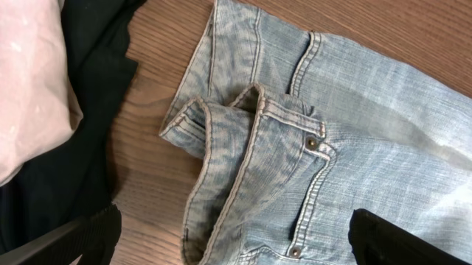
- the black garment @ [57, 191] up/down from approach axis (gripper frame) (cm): 5 down
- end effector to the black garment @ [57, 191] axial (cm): 8
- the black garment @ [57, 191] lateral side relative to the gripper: left
